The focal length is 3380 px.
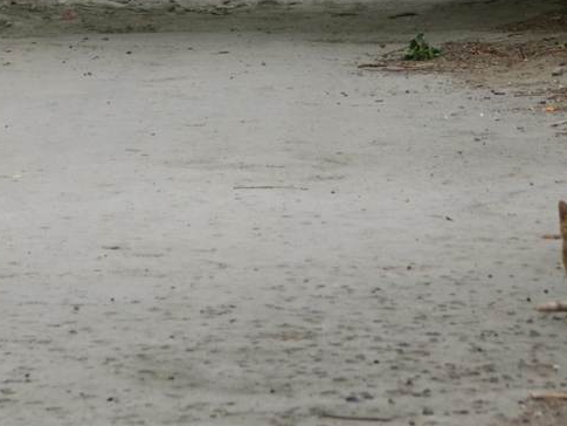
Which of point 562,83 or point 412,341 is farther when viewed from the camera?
point 562,83

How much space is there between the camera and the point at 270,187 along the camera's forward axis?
22.7 m

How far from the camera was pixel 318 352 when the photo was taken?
47.7 feet

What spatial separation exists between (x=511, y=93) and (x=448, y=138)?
4452mm

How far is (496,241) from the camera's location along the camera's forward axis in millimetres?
19019

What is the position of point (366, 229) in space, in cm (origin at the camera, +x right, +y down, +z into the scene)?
(49, 10, 1984)

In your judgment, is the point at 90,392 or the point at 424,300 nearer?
the point at 90,392

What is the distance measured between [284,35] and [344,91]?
8.84 m

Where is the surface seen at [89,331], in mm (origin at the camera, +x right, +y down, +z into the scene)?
(-887, 542, 15444)

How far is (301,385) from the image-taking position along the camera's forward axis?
44.6ft

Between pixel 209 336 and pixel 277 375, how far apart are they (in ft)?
4.20

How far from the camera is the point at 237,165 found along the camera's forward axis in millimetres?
24387

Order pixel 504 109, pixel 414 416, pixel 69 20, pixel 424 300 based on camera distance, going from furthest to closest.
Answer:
pixel 69 20
pixel 504 109
pixel 424 300
pixel 414 416

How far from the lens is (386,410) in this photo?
1286 cm

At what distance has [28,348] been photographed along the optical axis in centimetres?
1486

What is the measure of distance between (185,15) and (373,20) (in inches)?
104

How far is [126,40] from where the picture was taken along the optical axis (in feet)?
128

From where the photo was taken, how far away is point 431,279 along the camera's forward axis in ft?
56.5

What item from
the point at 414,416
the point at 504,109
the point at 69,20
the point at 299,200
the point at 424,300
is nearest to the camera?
the point at 414,416

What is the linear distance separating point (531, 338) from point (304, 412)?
2.25 metres

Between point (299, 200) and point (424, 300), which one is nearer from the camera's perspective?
point (424, 300)

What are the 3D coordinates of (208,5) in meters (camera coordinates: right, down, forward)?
(-1.00, -2.78, 45.26)

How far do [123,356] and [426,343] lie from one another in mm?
1324
